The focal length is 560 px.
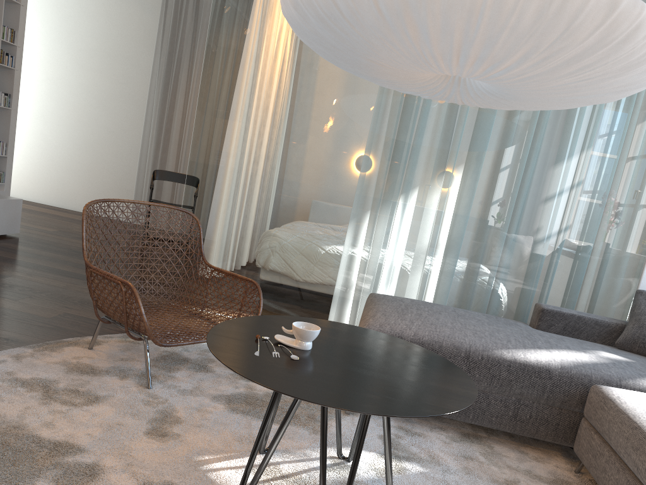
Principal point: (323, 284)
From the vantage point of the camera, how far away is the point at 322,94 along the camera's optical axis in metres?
3.40

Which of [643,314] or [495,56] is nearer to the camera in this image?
[495,56]

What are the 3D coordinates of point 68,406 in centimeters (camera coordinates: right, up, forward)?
(-94, -45, 206)

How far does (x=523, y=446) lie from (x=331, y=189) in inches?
72.6

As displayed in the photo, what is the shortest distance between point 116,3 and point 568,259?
614 cm

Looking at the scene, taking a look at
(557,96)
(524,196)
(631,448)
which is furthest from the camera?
(524,196)

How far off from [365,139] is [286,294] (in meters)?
1.09

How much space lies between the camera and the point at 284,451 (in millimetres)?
2037

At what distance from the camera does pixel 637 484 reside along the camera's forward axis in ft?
5.90

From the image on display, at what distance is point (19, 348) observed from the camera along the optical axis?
2.50m

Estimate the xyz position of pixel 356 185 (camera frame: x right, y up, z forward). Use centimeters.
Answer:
(21, 61, 346)

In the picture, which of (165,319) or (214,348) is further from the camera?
(165,319)

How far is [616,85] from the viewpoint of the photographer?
190 cm

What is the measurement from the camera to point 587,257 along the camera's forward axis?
3.35m

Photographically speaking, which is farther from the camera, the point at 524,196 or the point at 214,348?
the point at 524,196

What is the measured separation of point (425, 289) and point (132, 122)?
5.00 meters

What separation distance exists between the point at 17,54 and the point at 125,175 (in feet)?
7.22

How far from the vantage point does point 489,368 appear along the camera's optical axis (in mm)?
2373

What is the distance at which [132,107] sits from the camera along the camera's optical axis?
6.91 metres

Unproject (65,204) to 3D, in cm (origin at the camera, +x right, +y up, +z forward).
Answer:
(-333, 103, 723)

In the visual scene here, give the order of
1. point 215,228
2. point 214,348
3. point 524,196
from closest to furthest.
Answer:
point 214,348 < point 524,196 < point 215,228

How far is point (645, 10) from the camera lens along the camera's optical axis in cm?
155

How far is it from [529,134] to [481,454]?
6.33ft
